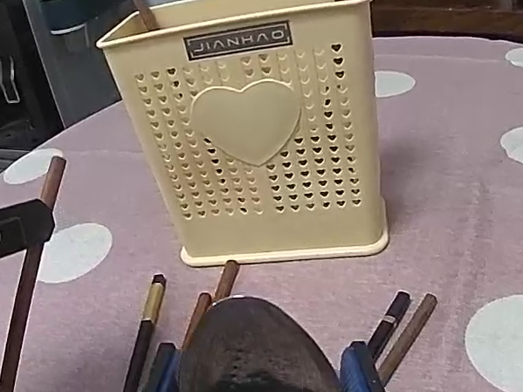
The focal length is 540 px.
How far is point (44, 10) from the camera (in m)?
0.851
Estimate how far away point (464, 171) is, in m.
0.371
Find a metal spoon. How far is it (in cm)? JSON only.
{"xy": [258, 388], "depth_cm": 10.5}
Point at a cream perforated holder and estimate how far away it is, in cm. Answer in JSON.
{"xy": [249, 92], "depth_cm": 26.4}
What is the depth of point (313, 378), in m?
0.109
